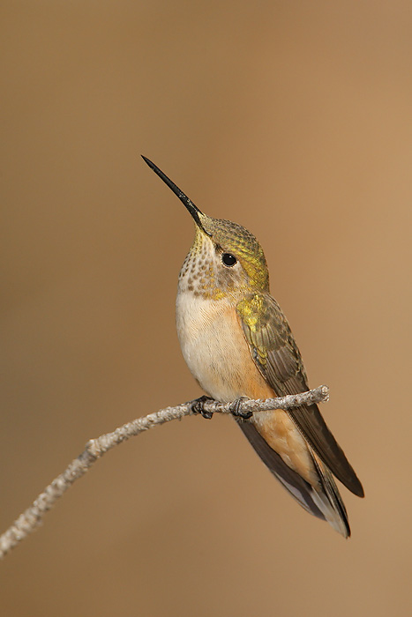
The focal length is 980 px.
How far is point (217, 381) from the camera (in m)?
0.19
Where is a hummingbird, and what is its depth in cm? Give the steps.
Position in the image: (254, 360)
Edges: (143, 157), (344, 535)
Apparent size = sqrt((344 - 143)^2 + (535 - 157)^2) = 428 px
Real size ≈ 8.4 cm
Distance = focal length * real size / apparent size = 980 * 8.4 / 428 = 19.2 cm
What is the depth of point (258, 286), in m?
0.20
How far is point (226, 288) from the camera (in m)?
0.19
